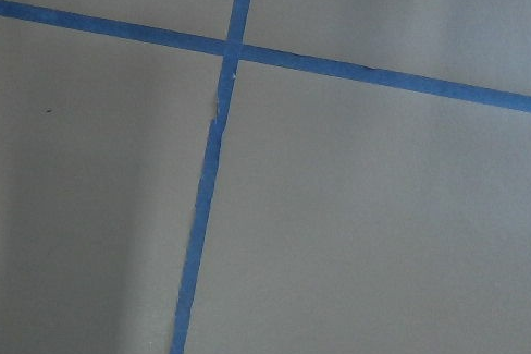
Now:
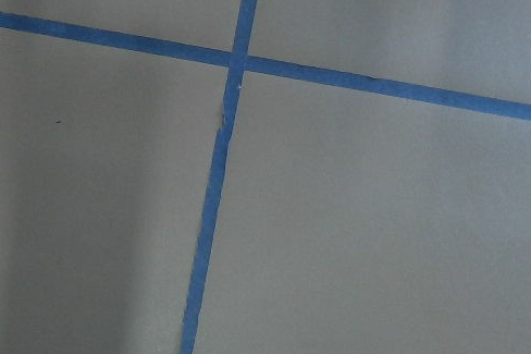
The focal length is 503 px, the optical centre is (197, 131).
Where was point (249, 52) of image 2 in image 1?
[244, 41]
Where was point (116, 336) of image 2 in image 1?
[108, 328]
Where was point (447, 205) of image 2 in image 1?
[445, 198]
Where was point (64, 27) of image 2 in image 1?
[55, 14]
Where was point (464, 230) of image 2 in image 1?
[461, 223]
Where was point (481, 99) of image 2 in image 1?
[480, 90]
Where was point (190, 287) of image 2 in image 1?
[183, 279]
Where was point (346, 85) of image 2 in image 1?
[343, 75]
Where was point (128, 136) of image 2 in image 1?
[120, 126]
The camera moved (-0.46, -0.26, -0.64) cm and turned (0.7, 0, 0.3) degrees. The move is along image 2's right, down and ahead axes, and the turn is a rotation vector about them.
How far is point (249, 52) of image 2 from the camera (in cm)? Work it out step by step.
In image 1: (244, 41)
Lens distortion: small
With the camera's turn undone = (244, 41) rotated by (-0.7, 0, -0.3) degrees = (243, 47)
Shift in x = 243 − 249 = -6 px, too small to triangulate
Depth by eye ≈ 33.1 cm
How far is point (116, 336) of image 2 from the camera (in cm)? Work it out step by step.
In image 1: (108, 328)
Lens distortion: small
With the camera's turn undone = (108, 328) rotated by (-0.7, 0, -0.3) degrees = (109, 336)
Shift in x = 109 − 116 = -7 px, too small to triangulate
Depth by eye ≈ 33.5 cm
